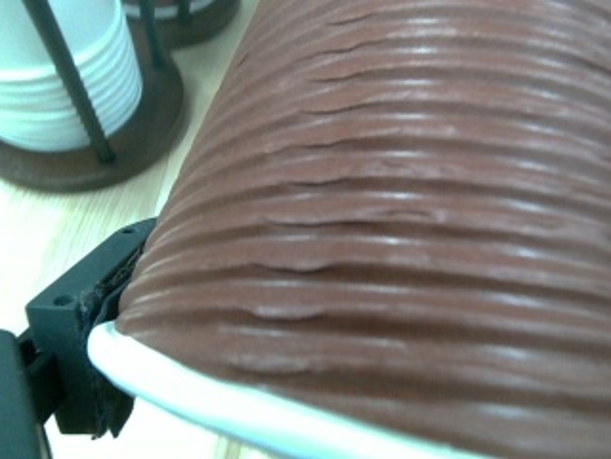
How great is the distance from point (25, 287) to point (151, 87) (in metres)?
0.113

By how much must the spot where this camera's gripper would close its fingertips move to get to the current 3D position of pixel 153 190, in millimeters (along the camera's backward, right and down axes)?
(-93, -88, -26)

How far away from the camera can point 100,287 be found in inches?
2.78

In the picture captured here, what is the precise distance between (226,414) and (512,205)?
1.55 inches

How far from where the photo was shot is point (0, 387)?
0.055 metres

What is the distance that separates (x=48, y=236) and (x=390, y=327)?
0.191 meters

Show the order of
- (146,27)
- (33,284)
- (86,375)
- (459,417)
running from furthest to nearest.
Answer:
(146,27) > (33,284) > (86,375) > (459,417)

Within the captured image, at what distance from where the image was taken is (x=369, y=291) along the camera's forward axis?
0.045 meters

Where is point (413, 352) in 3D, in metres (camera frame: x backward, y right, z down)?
(-0.042, 0.011, 0.013)

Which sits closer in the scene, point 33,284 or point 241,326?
point 241,326

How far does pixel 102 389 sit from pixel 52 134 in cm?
15.3

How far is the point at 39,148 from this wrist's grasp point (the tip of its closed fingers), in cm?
16.1

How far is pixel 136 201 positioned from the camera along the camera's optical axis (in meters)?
0.201

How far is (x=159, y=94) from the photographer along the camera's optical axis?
21.6cm

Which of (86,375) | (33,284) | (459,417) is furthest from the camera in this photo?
(33,284)

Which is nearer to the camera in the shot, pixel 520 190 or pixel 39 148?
pixel 520 190

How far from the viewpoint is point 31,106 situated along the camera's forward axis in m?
0.167

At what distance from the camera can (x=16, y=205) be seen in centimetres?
19.2

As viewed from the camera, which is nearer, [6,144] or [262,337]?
[262,337]

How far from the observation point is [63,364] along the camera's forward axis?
6.6 cm

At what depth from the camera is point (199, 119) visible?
22.7cm

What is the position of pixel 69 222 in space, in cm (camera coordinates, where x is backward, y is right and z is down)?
(-19.2, -10.9, -0.3)

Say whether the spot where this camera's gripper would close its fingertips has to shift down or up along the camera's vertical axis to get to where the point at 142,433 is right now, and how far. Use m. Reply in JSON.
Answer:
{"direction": "down", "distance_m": 0.072}

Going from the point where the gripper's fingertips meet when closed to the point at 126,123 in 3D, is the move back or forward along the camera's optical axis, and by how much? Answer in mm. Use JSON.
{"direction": "forward", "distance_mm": 92}

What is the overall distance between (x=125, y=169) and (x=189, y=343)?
169mm

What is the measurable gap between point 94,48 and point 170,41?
0.085 metres

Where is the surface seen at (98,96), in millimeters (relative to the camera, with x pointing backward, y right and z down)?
(-179, -89, -57)
